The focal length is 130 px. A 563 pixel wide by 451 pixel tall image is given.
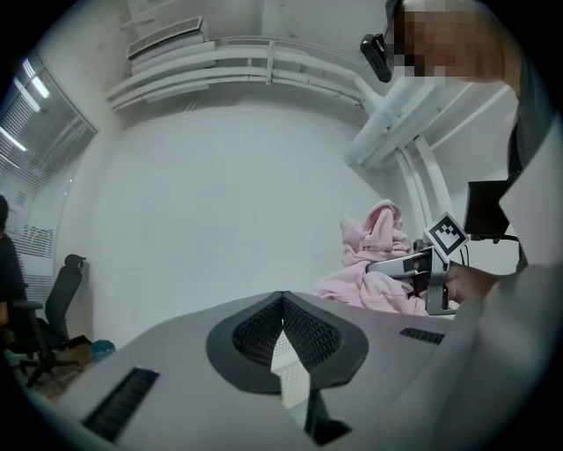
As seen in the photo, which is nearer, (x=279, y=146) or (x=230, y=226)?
(x=230, y=226)

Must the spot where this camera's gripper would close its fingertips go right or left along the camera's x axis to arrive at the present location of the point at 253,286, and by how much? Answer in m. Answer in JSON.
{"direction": "left", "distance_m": 0.161}

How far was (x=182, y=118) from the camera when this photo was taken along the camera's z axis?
2.884ft

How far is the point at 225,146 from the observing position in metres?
0.857

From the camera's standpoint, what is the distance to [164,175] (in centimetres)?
73.8

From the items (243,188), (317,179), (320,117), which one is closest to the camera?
(243,188)

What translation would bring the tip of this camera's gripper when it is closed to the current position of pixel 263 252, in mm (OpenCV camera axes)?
(-112, 89, 616)

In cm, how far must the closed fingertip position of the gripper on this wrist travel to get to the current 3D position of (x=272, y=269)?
63.0

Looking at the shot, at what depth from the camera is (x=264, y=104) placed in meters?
1.045

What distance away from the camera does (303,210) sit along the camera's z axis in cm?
82.9

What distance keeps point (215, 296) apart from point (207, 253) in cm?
24.2

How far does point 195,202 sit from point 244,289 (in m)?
0.595

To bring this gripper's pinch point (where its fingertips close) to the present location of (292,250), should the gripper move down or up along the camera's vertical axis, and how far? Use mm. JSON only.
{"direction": "down", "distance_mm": 84}

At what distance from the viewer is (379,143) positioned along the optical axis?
79.4 centimetres

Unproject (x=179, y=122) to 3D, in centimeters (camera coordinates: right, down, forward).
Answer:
(-95.2, -97.0, 86.3)

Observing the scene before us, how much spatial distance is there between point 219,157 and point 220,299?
0.917m

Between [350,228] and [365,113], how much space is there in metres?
1.835

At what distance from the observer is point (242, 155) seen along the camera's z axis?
2.813 ft

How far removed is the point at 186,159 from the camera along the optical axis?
788mm

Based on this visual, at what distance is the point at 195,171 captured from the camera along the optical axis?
2.553 feet

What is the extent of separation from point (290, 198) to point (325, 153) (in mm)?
536

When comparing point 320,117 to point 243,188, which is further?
point 320,117

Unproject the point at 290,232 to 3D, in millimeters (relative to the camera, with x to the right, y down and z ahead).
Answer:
(51, 31, 780)

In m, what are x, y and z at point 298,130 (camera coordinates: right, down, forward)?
(0.143, -0.835, 1.004)

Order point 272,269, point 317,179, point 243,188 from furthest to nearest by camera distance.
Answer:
point 317,179 → point 243,188 → point 272,269

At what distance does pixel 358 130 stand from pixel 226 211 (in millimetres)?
1590

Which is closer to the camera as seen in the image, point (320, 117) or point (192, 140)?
point (192, 140)
